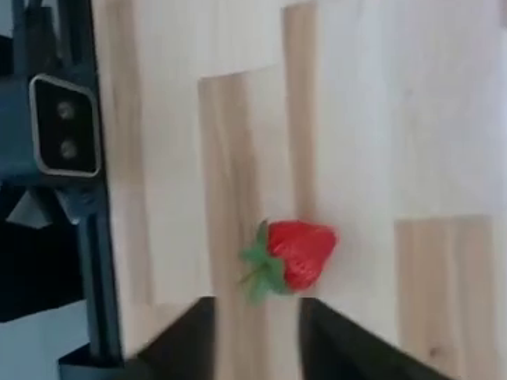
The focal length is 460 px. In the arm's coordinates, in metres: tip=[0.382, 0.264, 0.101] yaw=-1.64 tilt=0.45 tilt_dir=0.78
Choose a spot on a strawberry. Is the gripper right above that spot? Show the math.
Strawberry: at (298, 254)
Going straight down, the gripper lands at: (309, 271)
Gap right in the image: about -0.004 m
Gap up in the image: about 0.007 m
Image right, in the arm's axes = (cos(yaw), sin(yaw)) = (cos(-1.64), sin(-1.64)) = (-0.069, -0.998)
Image up, in the arm's axes = (-sin(yaw), cos(yaw)) = (0.998, -0.069)
Move = gap right * image right + gap up * image up = -0.004 * (-0.069, -0.998) + 0.007 * (0.998, -0.069) = (0.007, 0.004) m
New position = tip + move = (0.382, 0.264) + (0.007, 0.004) = (0.389, 0.268) m
Length of the move = sqrt(0.007^2 + 0.004^2) = 0.008 m
Lined up (within 0.02 m)? 0.008 < 0.02, so yes
